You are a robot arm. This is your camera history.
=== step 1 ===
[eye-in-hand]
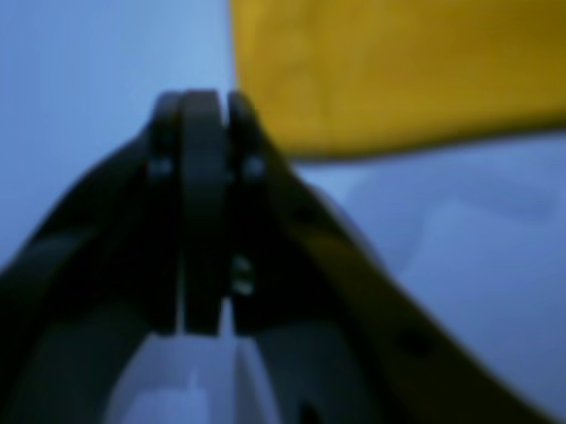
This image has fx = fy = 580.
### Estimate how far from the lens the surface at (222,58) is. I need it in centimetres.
15.3 cm.

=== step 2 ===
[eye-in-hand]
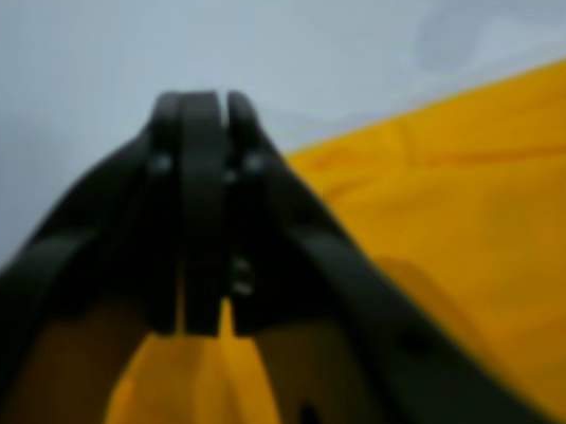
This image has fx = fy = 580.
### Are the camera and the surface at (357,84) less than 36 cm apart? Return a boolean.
True

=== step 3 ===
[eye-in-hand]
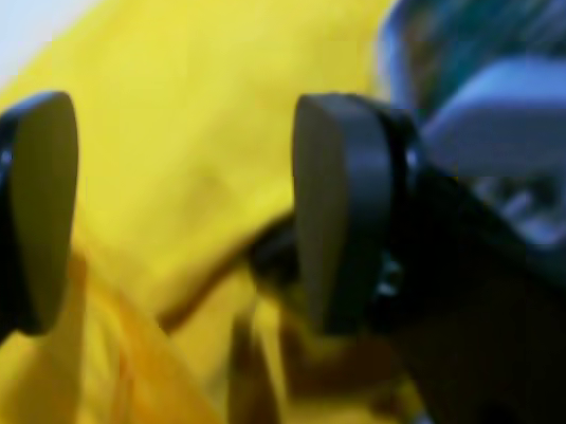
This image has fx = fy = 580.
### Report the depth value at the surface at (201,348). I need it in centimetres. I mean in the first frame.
14.8 cm.

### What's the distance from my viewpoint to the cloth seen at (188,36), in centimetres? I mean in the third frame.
21.3 cm.

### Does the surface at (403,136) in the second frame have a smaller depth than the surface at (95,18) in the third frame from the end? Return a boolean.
False

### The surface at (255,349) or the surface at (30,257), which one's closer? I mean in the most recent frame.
The surface at (30,257).

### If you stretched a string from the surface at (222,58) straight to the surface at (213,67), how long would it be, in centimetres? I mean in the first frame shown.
0.3 cm.

